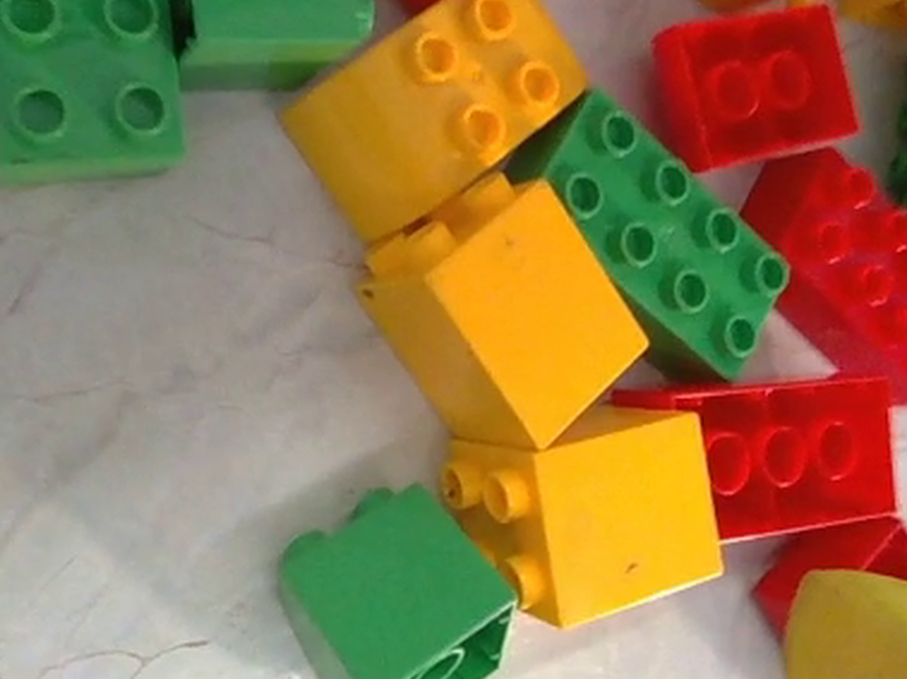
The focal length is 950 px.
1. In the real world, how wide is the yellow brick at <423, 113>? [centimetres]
About 3.2 cm.
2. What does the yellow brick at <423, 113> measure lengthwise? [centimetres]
Looks like 5.8 cm.
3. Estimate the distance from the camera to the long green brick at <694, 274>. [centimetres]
About 19.5 cm from the camera.
